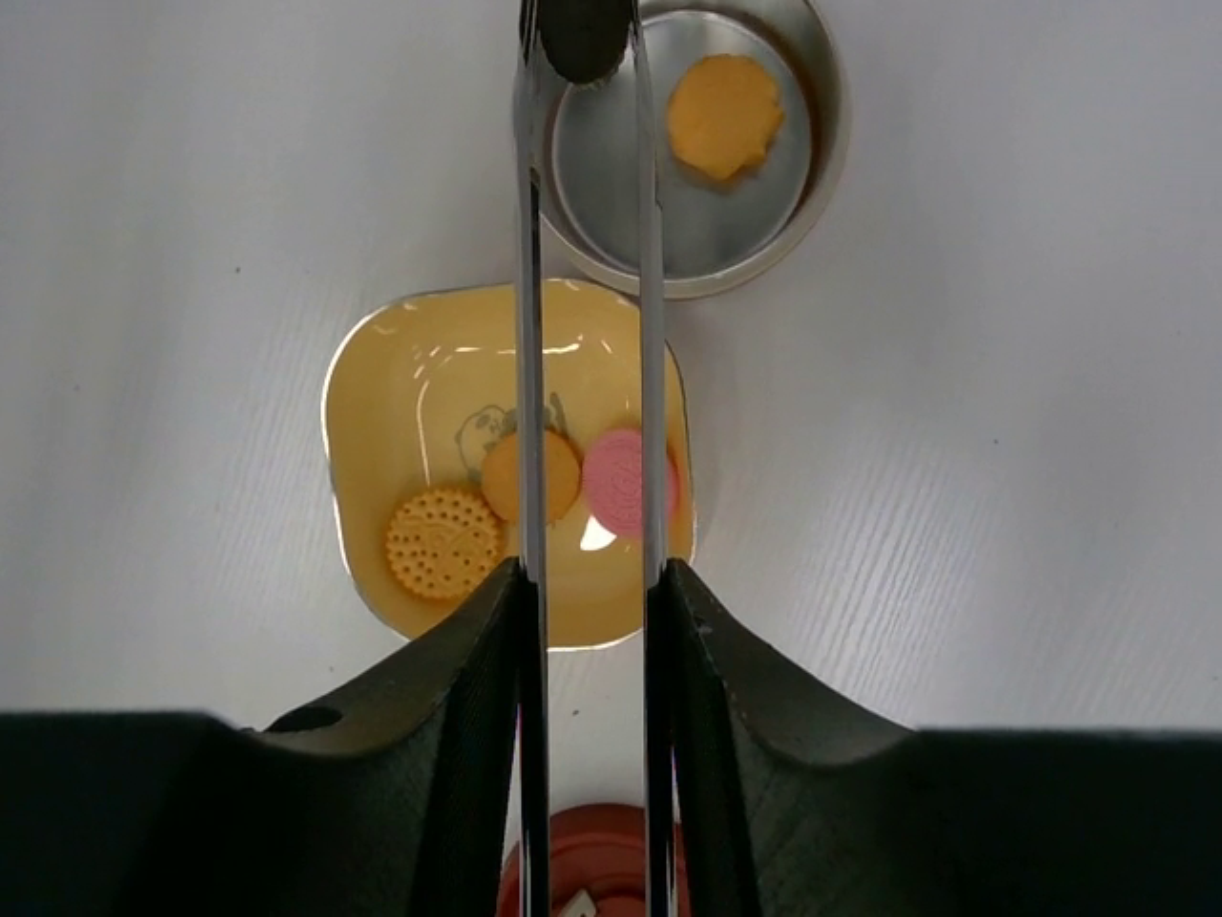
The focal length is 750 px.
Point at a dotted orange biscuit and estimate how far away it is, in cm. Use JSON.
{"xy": [443, 535], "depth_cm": 31.3}
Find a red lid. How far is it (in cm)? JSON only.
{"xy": [596, 839], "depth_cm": 32.7}
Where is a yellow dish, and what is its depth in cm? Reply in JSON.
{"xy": [422, 383], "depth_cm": 31.2}
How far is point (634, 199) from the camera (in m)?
0.29
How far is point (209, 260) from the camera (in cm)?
32.9
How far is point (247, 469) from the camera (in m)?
0.34
